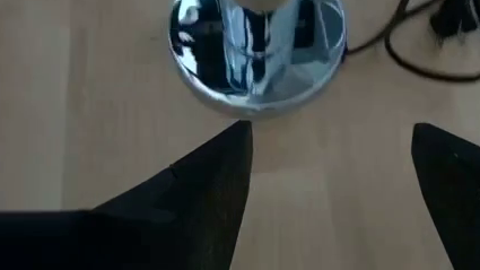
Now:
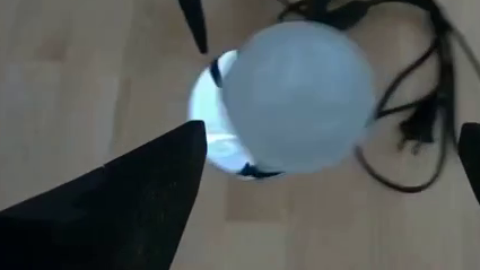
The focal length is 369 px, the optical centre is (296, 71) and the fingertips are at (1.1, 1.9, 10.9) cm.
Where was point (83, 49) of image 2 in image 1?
out of view
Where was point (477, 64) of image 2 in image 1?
out of view
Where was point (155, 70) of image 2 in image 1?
[117, 9]
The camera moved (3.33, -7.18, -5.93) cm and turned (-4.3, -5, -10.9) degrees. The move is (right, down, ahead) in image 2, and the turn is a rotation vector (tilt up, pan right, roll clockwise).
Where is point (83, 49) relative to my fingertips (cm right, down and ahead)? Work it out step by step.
In image 1: out of view, so can't triangulate
Depth by eye ≈ 28.3 cm
Right of the camera ≈ -16.5 cm
Down from the camera ≈ -1.7 cm
Offset = (right, down, depth) - fingertips = (-16.5, -1.7, 28.3) - (1.1, 1.9, 10.9) = (-17.6, -3.6, 17.4) cm
Is that point where the fingertips would close? no
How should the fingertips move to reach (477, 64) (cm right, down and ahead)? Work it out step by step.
In image 1: out of view, so can't triangulate
Depth by eye ≈ 31.0 cm
Right of the camera = (x - centre x) × depth / focal length = (477 - 296) × 31.0 / 369 = 15.2 cm
Down from the camera = (y - centre y) × depth / focal length = (64 - 71) × 31.0 / 369 = -0.6 cm
Offset = (right, down, depth) - fingertips = (15.2, -0.6, 31.0) - (1.1, 1.9, 10.9) = (14.1, -2.5, 20.1) cm
Is that point where the fingertips would close? no
